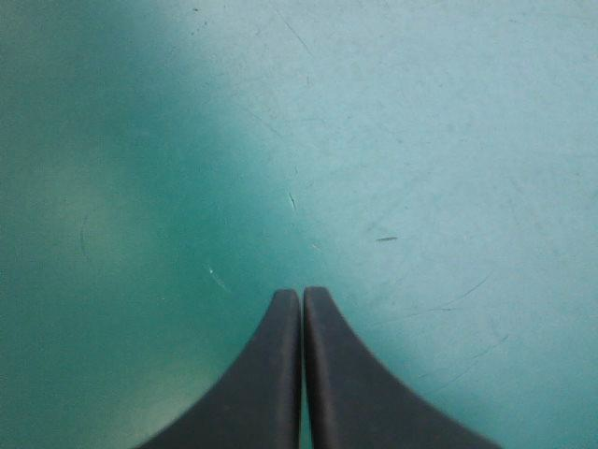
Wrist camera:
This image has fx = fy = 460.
Find the distance between point [178, 296] and the camera. (Unit: centimeters) A rough figure will do. Use a full sentence.
The camera sees point [178, 296] at a depth of 23 centimeters.
Find the distance between point [86, 383] and the camera. (Unit: centimeters) A rough figure will do. Use a full sentence.
The camera sees point [86, 383] at a depth of 22 centimeters.
Find the distance between point [383, 142] and the camera. (Unit: centimeters) A rough figure will do. Use a full sentence.
The camera sees point [383, 142] at a depth of 24 centimeters.
Find the distance between point [173, 252] and the camera. (Unit: centimeters) A rough figure will do. Use a full sentence.
The camera sees point [173, 252] at a depth of 24 centimeters.
Find the distance between point [491, 74] and the camera. (Unit: centimeters) A rough figure will do. Use a full sentence.
The camera sees point [491, 74] at a depth of 24 centimeters.
